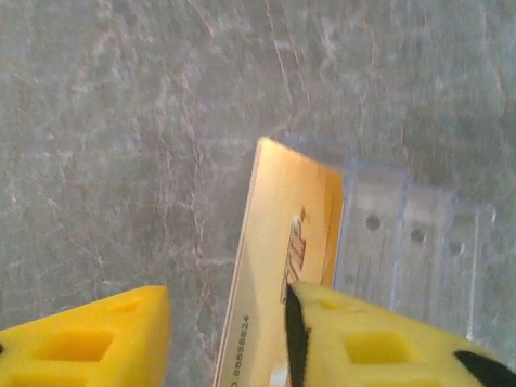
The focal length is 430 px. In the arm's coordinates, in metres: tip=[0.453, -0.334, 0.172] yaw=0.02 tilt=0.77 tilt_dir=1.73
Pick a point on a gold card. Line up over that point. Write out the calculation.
Gold card: at (292, 245)
Where the gripper would land: (242, 300)
Offset right in the picture ~ 0.016 m
Offset up in the picture ~ 0.017 m
Picture right, in the arm's axes = (cos(yaw), sin(yaw)) = (cos(0.02), sin(0.02)) = (1.000, 0.020)
Picture up, in the arm's axes = (-sin(yaw), cos(yaw)) = (-0.020, 1.000)
Move = offset right * picture right + offset up * picture up = 0.016 * (1.000, 0.020) + 0.017 * (-0.020, 1.000) = (0.016, 0.017) m
Goal = tip + move = (0.453, -0.334) + (0.016, 0.017) = (0.469, -0.317) m
Length of the move = sqrt(0.016**2 + 0.017**2) = 0.023 m
Lined up before the move (within 0.02 m)? 0.023 >= 0.02, so no
